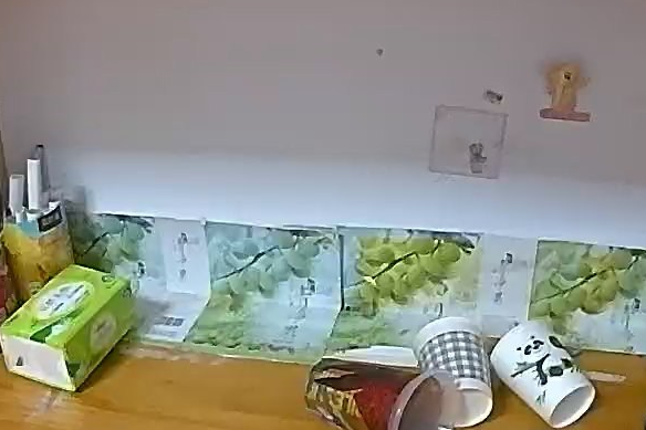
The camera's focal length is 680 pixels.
Judging by true size rather than image size, which is smaller: the green tissue box seen at (68, 325) or the panda cup seen at (540, 374)?
panda cup

Left or right: which way does the green tissue box seen at (68, 325) travel to reach the checked cup seen at (454, 367) in this shot?
right

Pretend the robot grabs the checked cup seen at (454, 367) and brings it to the pen holder seen at (37, 247). Does the gripper carry it left or right in the frame?
left

From the panda cup seen at (540, 374) to the green tissue box seen at (68, 325): what is the 3D move in camera-relative left/right, up/down and forward/back? Measure in inches. Positive means right and down and forward.
(-17, -1, +0)

